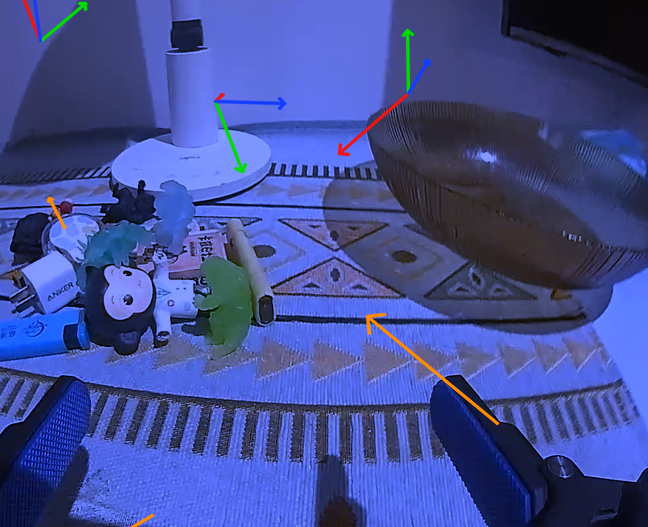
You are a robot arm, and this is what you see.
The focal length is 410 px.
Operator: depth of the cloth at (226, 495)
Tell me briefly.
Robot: Somewhere near 5.5 inches.
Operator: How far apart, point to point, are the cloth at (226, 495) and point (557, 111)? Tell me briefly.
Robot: It comes to 21.6 inches.
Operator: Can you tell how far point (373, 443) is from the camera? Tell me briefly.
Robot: Close to 6.6 inches.
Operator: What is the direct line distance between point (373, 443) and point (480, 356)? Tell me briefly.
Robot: About 3.3 inches.
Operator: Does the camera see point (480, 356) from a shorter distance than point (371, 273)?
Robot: yes
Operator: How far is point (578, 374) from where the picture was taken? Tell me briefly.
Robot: 8.0 inches or so.
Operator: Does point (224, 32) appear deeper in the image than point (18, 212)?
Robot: yes
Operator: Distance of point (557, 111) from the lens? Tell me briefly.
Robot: That's 17.6 inches.
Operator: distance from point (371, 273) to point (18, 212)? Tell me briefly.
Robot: It comes to 12.7 inches.
